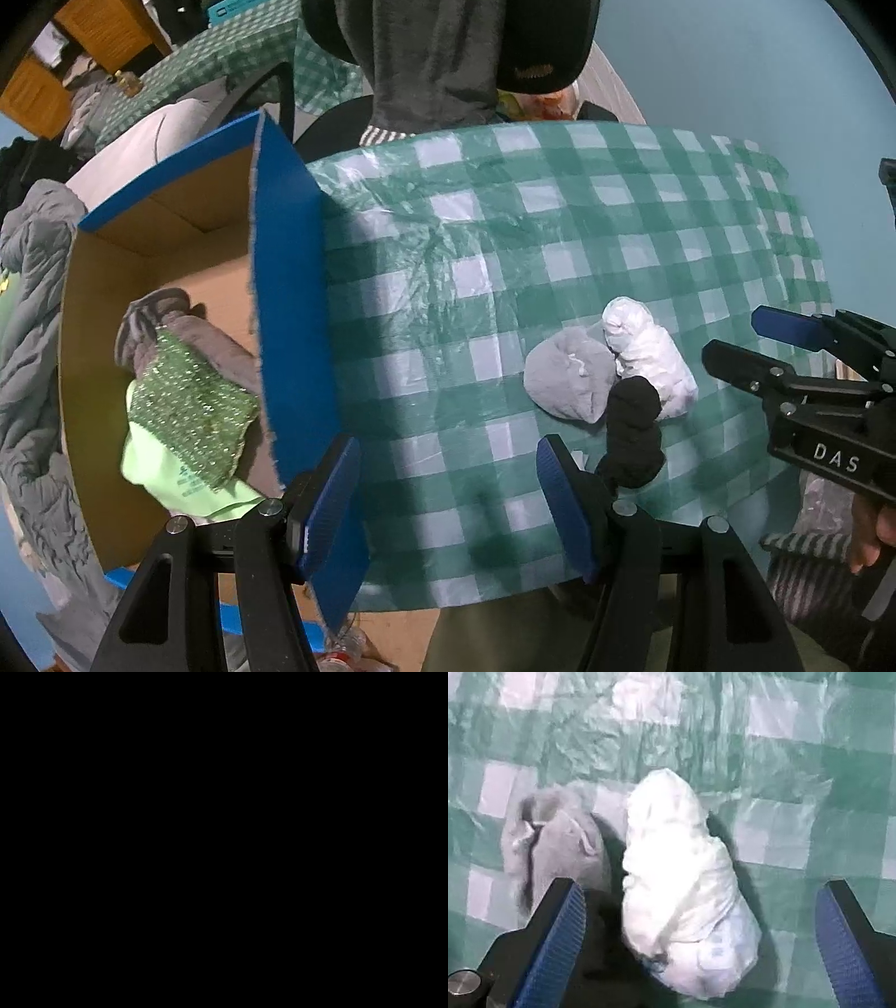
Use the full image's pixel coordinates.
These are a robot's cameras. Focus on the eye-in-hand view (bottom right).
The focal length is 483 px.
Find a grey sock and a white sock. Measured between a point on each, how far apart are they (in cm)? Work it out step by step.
Grey sock: at (556, 844), depth ≈ 18.6 cm
White sock: at (688, 883), depth ≈ 17.7 cm
Offset in the image plane ≈ 5.5 cm
Depth offset = 18.6 - 17.7 = 0.9 cm
Total distance = √(offset in the image plane² + depth offset²) = √(5.5² + 0.9²) = 5.6 cm
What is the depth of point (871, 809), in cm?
20.7
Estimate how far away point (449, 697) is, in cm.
25.8
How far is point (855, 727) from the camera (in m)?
0.213
